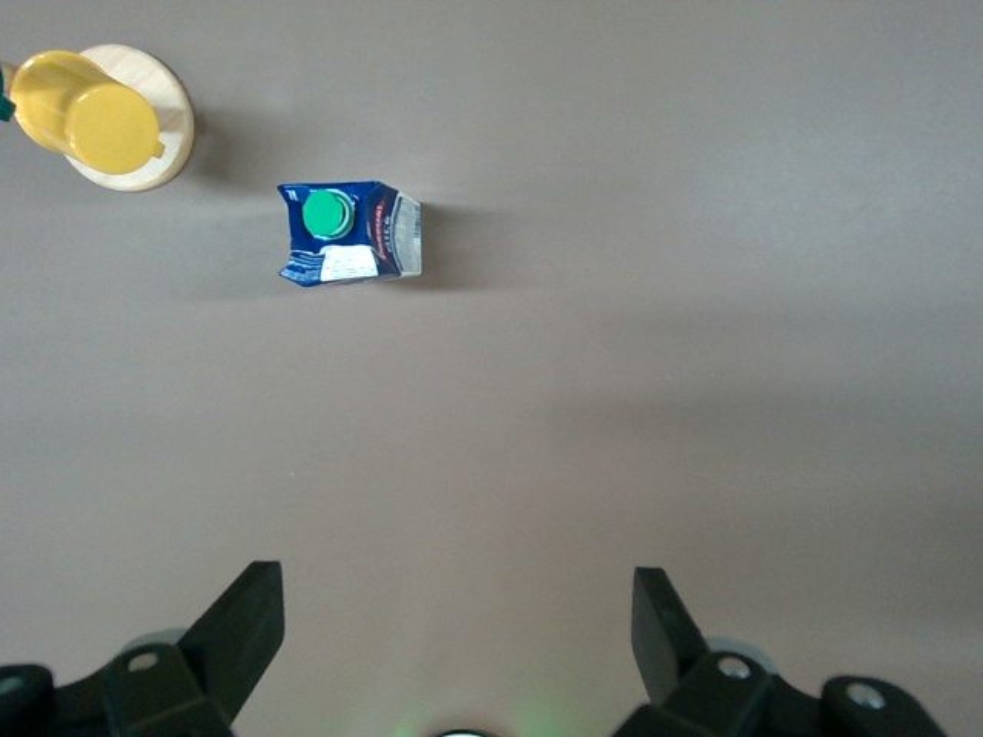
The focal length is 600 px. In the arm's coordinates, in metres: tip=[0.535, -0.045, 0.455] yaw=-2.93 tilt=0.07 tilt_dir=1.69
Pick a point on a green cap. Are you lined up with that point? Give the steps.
Green cap: pixel (329, 208)
Going straight down, the gripper lands at: (489, 363)
Offset right in the picture ≈ -0.101 m
Offset up in the picture ≈ 0.135 m
Picture right, in the arm's axes = (cos(yaw), sin(yaw)) = (cos(-2.93), sin(-2.93)) = (-0.978, -0.210)
Picture up, in the arm's axes = (-sin(yaw), cos(yaw)) = (0.210, -0.978)
Move = offset right × picture right + offset up × picture up = -0.101 × (-0.978, -0.210) + 0.135 × (0.210, -0.978) = (0.127, -0.111) m
Target = tip + move = (0.535, -0.045) + (0.127, -0.111) = (0.662, -0.156) m
Distance to move = √(0.127² + (-0.111)²) = 0.169 m
Lined up (within 0.02 m)? 0.169 ≥ 0.02, so no
